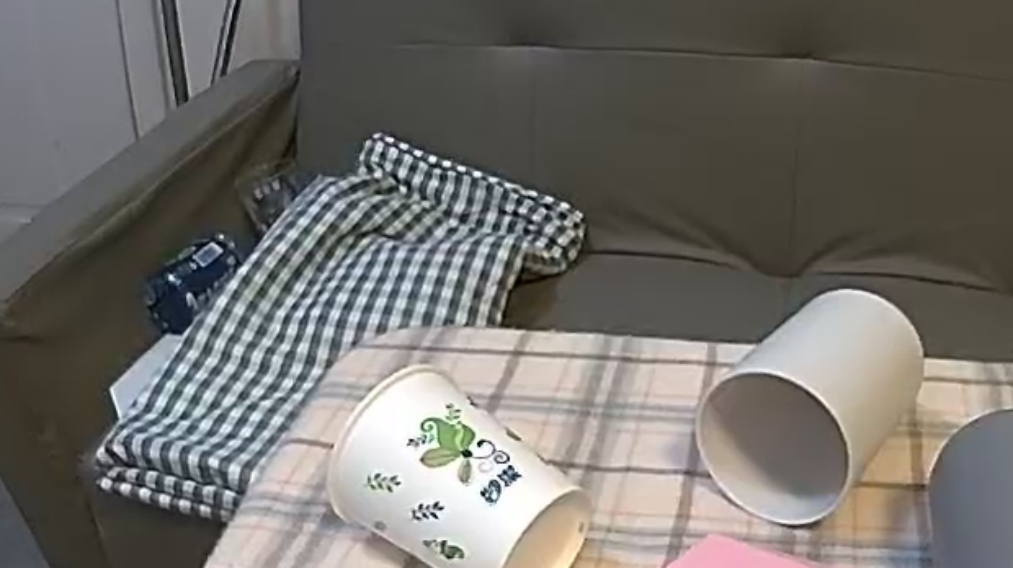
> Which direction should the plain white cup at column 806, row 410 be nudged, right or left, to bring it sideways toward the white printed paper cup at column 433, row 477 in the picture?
Left
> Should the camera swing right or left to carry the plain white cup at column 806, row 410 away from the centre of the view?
Left
